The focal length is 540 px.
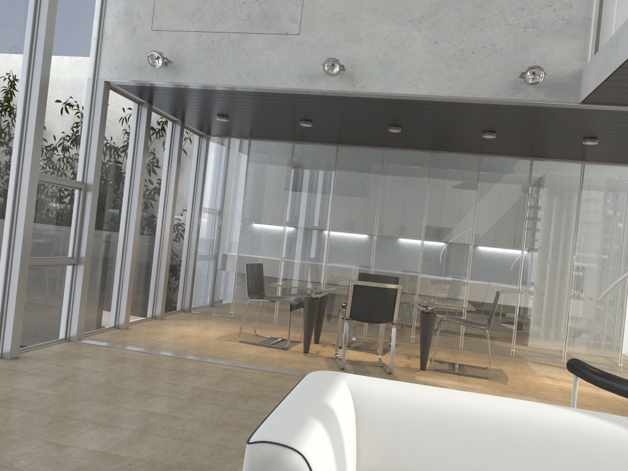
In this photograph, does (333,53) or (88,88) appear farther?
(88,88)

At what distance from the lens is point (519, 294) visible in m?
7.32

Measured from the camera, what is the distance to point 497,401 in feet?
7.21

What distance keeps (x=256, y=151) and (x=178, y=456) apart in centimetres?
564

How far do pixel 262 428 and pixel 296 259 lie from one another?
6310 mm

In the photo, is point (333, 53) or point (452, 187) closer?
point (333, 53)

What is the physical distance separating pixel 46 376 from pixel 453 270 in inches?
205

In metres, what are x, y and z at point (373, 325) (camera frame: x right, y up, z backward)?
(0.84, -1.28, -7.73)

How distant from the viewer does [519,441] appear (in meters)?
2.07

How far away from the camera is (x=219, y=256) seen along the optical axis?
26.8ft

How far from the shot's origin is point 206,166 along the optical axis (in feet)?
27.2

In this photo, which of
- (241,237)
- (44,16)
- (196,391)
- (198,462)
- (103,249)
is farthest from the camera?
(241,237)

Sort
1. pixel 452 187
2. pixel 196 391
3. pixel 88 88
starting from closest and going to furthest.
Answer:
1. pixel 196 391
2. pixel 88 88
3. pixel 452 187

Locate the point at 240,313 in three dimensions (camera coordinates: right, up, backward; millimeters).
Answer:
(-1087, -1159, -8064)

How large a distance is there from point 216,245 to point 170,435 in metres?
5.00

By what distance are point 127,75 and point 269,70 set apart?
149 cm

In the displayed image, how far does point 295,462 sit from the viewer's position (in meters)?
1.52

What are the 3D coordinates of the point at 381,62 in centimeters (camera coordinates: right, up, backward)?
(62, 160, -502)

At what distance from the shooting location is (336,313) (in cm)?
780

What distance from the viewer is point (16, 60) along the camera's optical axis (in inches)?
178

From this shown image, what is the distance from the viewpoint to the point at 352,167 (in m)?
7.82

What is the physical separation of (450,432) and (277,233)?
6058 mm
